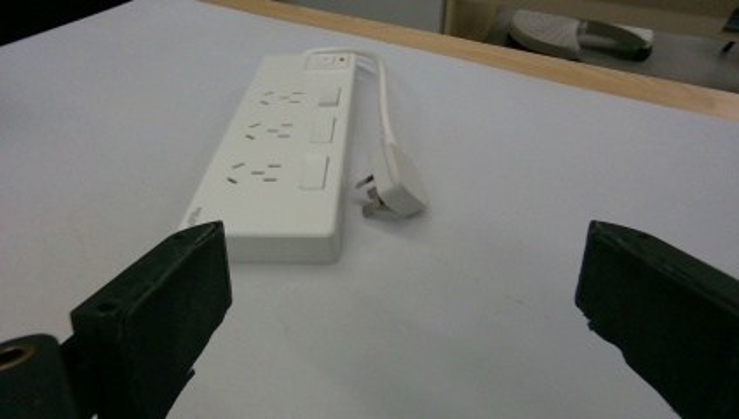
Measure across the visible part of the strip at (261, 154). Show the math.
Real size ≈ 8.7 cm
Edge pixels: (216, 151), (345, 162)
Size in pixels = √((345 - 216)² + (162 - 151)²) = 129 px
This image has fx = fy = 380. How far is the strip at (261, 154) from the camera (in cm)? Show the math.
Depth = focal length · real size / size in pixels = 380 · 8.7 / 129 = 25.6 cm
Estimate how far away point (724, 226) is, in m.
0.22
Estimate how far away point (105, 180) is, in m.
0.27
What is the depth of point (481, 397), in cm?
16.1
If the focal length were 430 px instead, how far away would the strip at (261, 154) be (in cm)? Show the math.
Depth = focal length · real size / size in pixels = 430 · 8.7 / 129 = 29.0 cm
